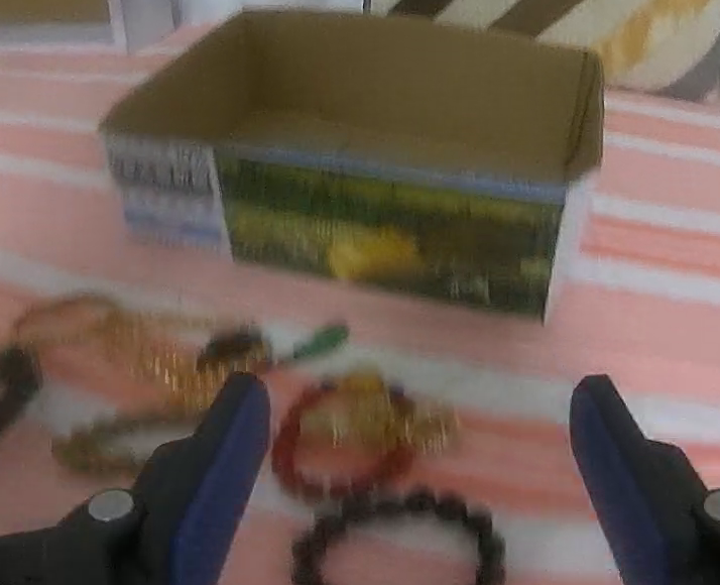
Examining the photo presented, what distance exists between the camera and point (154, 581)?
0.070 meters

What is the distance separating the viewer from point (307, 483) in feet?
0.826

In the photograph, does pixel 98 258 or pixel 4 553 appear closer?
pixel 4 553

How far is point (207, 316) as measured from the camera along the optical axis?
1.093 feet

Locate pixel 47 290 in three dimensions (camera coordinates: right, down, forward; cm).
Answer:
(-19.3, 0.4, 34.9)

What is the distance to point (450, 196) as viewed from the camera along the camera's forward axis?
0.944 feet

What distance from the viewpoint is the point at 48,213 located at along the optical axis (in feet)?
1.360

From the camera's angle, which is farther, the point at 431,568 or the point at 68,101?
the point at 68,101

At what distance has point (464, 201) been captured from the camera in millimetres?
286

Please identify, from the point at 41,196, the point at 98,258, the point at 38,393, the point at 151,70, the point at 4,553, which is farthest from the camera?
the point at 151,70

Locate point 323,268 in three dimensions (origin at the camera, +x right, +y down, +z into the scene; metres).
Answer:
(-0.021, -0.013, 0.346)

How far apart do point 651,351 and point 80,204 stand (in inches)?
15.47

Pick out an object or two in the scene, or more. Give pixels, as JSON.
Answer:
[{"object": "black bead bracelet", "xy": [396, 549]}]

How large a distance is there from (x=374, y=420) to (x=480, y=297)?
95 mm

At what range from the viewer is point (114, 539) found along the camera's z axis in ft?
0.240

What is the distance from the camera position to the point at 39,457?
0.258m

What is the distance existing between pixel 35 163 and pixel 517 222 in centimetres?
40.8

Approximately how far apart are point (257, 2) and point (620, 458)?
680 millimetres
